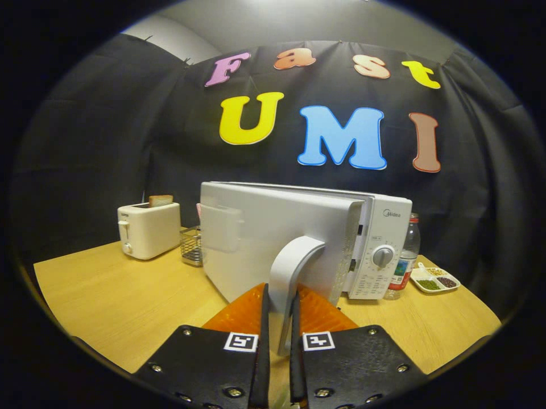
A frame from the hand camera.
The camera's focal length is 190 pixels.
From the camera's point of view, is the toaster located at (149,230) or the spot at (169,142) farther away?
The spot at (169,142)

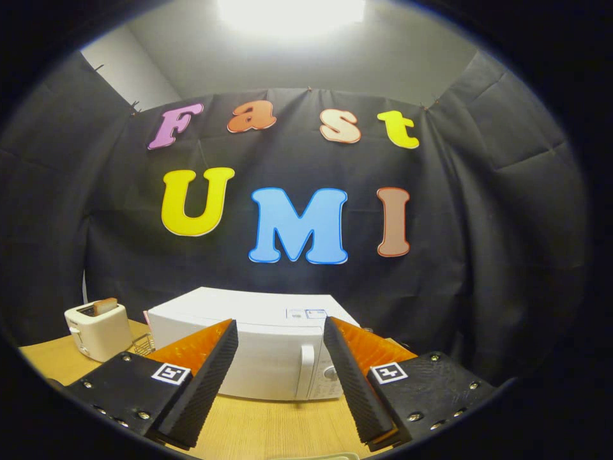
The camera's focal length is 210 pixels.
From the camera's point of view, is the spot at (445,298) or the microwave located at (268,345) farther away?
The spot at (445,298)

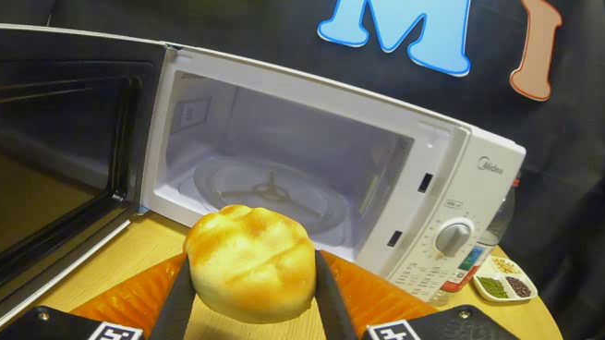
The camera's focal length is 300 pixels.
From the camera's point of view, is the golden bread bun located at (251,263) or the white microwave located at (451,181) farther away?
The white microwave

